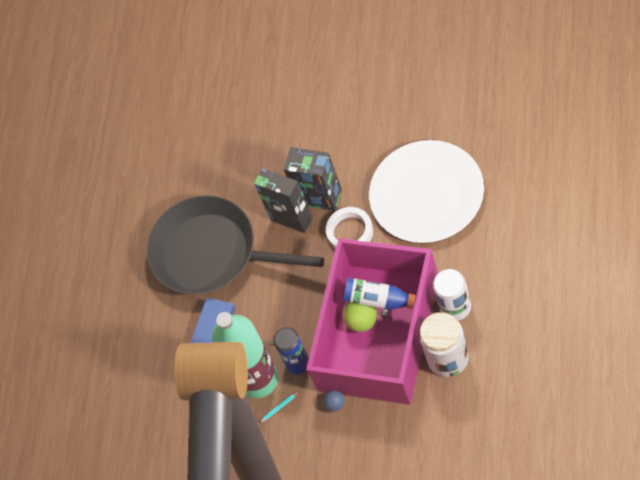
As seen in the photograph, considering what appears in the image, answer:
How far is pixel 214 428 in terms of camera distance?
280.9 cm

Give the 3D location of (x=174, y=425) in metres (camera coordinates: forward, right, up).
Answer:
(3.590, -0.305, -0.389)

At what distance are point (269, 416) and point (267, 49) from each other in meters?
0.910

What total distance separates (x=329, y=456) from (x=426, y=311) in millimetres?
362

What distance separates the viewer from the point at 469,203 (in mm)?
3682

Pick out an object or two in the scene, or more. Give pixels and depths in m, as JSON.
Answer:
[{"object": "plate", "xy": [426, 191], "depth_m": 3.725}, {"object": "jar", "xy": [444, 344], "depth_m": 3.402}]

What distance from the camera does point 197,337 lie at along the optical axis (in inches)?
143.53

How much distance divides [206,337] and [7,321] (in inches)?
18.43

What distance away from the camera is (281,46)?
13.020ft

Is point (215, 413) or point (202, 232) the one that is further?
point (202, 232)

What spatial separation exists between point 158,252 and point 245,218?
0.208m

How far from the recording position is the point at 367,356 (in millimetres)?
3577

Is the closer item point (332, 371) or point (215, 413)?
point (215, 413)

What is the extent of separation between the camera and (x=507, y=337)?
3543 millimetres

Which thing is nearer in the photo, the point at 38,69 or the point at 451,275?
the point at 451,275

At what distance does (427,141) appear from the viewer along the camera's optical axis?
3.756 meters

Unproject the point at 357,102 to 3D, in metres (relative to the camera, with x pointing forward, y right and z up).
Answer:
(3.863, 0.085, 0.311)

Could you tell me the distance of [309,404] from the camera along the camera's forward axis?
11.667 feet
